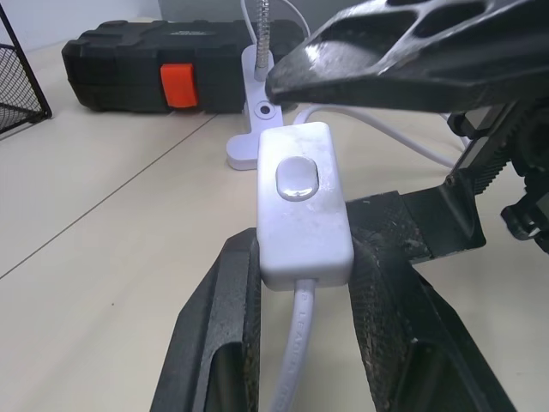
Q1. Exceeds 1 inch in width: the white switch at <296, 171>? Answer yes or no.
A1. No

